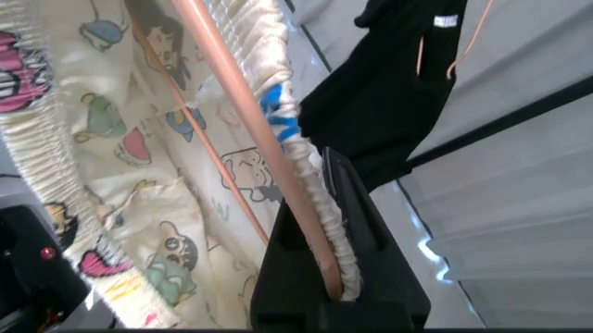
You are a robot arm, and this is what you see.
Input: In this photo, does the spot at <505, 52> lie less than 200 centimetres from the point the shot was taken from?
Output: Yes
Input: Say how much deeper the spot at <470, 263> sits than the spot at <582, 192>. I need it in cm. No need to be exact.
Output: 46 centimetres
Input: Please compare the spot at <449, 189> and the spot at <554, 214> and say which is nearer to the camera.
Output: The spot at <554, 214>
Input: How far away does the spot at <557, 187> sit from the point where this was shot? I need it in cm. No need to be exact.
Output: 104 centimetres
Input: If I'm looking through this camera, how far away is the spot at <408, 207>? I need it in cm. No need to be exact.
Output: 160 centimetres
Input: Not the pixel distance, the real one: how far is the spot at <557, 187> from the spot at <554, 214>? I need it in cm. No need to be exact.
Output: 11 centimetres
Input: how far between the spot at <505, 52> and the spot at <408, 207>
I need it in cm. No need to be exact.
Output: 86 centimetres
